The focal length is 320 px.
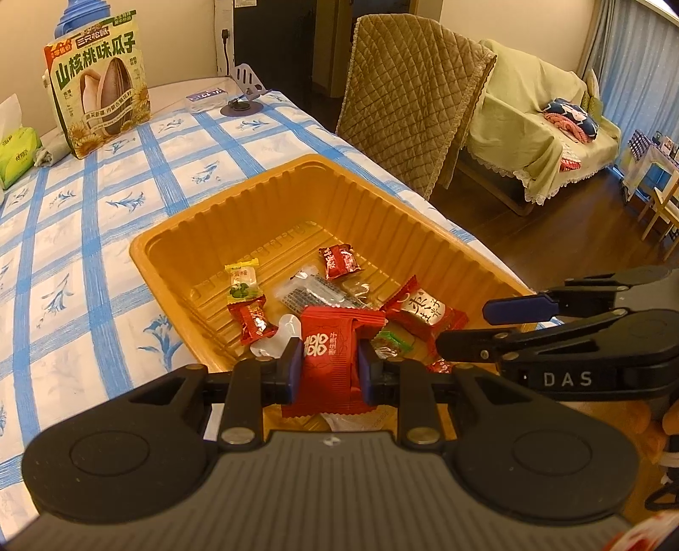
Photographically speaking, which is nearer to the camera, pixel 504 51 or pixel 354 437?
pixel 354 437

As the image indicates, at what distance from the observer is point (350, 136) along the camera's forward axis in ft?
3.172

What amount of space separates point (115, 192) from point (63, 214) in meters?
0.093

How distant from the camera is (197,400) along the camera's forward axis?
0.078 metres

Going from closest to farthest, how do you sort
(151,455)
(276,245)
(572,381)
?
(151,455)
(572,381)
(276,245)

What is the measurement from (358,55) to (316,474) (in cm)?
100.4

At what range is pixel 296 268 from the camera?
301 millimetres

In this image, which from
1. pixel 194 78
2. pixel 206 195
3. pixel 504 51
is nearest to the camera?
pixel 206 195

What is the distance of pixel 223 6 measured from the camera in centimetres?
75.2

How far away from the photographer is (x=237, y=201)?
272mm

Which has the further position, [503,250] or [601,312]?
[503,250]

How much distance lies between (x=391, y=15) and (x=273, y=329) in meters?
0.884

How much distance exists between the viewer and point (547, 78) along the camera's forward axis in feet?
5.932

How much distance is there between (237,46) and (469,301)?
39.18 inches

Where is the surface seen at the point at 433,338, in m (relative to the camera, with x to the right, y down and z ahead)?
(0.080, 0.055, 0.235)

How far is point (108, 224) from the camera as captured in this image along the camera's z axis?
0.324 meters

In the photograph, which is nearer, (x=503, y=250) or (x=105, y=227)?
(x=105, y=227)

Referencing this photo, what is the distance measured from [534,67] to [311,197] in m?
2.518

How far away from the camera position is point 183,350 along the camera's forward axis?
0.235 metres

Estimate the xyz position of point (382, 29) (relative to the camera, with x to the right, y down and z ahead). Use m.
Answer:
(0.146, -0.671, 0.697)

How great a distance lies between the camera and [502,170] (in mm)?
1611

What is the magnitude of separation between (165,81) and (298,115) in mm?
864

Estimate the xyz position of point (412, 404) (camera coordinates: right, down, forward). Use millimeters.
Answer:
(20, 34, 73)
